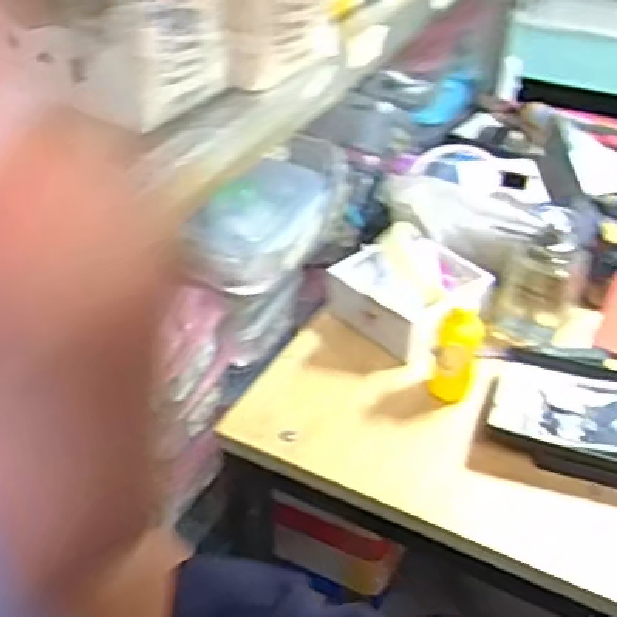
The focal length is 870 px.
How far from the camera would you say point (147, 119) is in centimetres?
55.8

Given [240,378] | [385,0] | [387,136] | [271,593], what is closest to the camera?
[271,593]

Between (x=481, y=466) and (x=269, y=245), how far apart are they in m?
0.25

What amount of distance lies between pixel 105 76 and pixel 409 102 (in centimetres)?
50.6

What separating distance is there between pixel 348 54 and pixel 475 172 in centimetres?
20.7

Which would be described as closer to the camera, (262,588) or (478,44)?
(262,588)

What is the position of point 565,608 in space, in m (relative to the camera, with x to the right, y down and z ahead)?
(0.172, 0.201, 0.571)

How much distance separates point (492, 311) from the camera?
76.1 centimetres

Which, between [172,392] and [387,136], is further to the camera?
[387,136]

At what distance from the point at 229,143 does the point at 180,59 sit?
0.06 meters

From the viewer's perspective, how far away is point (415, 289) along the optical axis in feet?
2.35

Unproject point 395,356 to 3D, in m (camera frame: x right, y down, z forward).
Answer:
(0.071, 0.039, 0.713)

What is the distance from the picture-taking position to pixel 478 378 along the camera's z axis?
67.3cm

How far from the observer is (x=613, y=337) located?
0.78 m

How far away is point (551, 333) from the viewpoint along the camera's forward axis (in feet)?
2.34

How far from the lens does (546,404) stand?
64.4 cm

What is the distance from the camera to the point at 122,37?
538mm

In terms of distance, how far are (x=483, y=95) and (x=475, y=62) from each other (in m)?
0.04

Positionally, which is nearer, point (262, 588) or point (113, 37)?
point (262, 588)

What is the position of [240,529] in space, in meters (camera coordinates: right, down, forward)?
(-0.056, 0.182, 0.712)

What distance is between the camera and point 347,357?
28.69 inches

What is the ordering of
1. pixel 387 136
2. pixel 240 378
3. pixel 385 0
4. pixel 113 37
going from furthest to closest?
pixel 387 136, pixel 240 378, pixel 385 0, pixel 113 37

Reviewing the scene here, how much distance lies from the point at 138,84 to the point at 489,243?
33.8 cm
